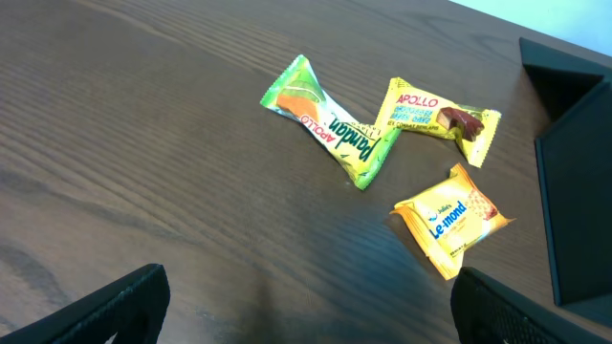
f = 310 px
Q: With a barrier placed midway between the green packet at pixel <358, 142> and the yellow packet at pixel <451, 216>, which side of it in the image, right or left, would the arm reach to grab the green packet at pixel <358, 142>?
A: left
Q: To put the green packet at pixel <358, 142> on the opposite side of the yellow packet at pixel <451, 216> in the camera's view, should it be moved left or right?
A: right
